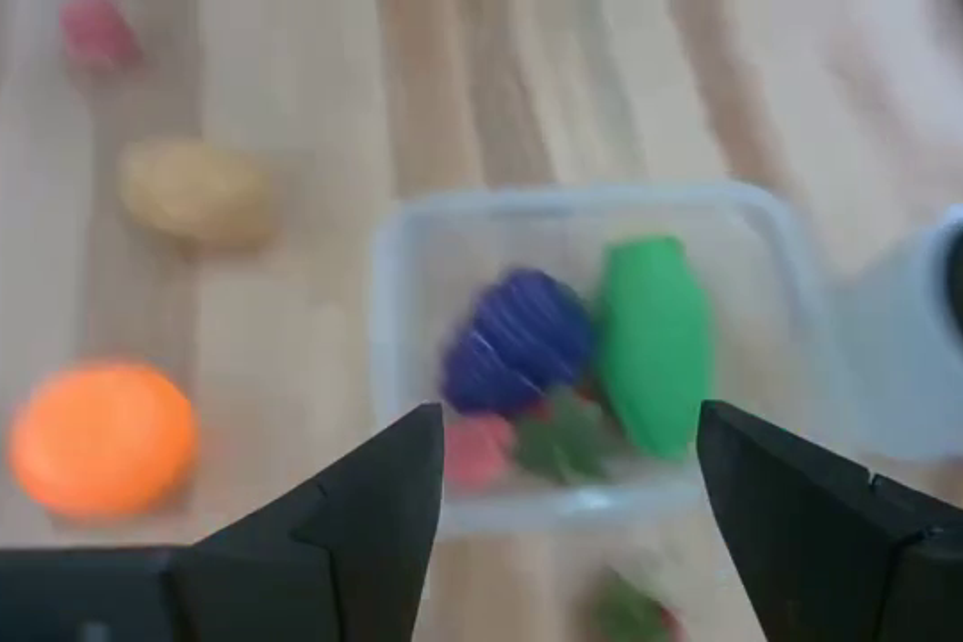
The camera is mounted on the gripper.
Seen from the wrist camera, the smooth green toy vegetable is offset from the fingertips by four centimetres to the right.
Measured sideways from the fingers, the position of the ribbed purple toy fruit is one centimetre to the left.
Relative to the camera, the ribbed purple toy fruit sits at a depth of twenty-one centimetres.
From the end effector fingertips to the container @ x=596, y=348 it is twelve centimetres.
